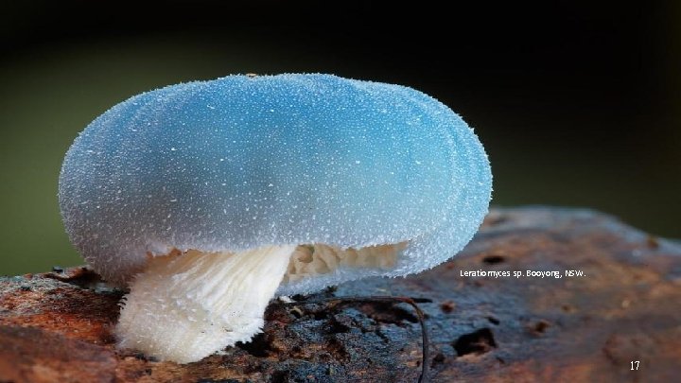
### How big is the mushroom at x=263, y=199 along its longest side, in mm? No need to be exact. Spell it out.
Twenty-one millimetres

### What depth would a depth sensor at the camera report for the mushroom at x=263, y=199, in mm? No need to be exact. Spell it out.
Fifty-three millimetres

